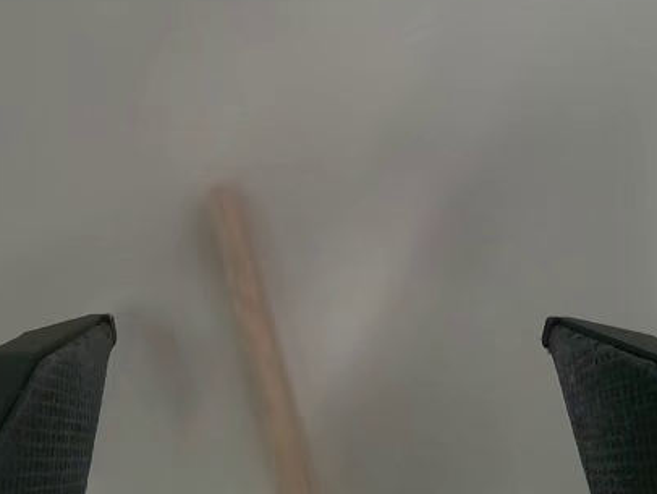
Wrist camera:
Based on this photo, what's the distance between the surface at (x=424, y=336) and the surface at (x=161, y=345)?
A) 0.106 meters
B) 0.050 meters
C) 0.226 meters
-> B
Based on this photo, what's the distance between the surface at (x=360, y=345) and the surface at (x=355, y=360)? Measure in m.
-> 0.003 meters
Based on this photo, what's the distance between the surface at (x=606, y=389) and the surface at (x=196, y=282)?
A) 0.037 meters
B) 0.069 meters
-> B
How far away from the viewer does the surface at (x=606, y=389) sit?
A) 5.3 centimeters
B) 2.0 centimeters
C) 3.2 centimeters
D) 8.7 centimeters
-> D
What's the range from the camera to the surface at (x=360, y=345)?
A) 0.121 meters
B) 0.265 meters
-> A
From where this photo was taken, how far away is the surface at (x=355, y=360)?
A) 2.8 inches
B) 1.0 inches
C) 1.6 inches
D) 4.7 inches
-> D
